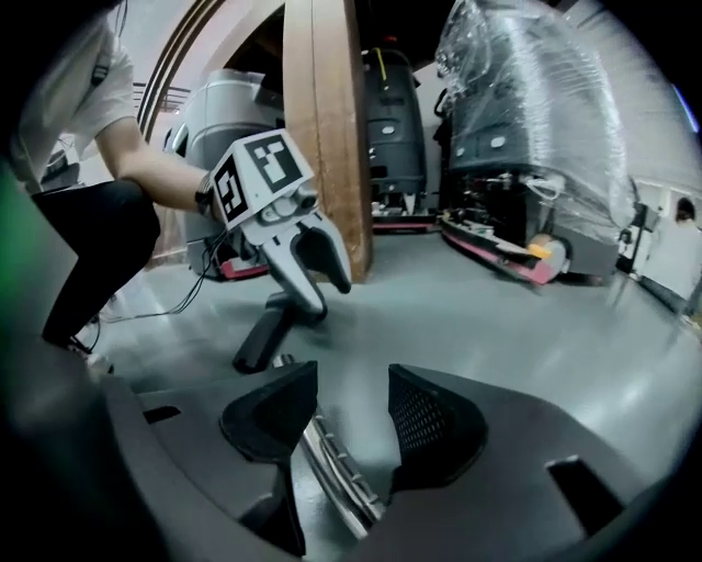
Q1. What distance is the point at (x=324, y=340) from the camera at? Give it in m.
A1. Approx. 0.253m

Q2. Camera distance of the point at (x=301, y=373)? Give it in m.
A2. Approx. 0.079m

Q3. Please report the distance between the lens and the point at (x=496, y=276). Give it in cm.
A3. Approx. 38.9cm

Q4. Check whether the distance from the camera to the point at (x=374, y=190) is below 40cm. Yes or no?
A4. No

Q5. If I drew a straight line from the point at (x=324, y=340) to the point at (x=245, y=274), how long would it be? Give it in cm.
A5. Approx. 38.3cm

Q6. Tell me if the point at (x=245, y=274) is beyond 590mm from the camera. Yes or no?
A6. No

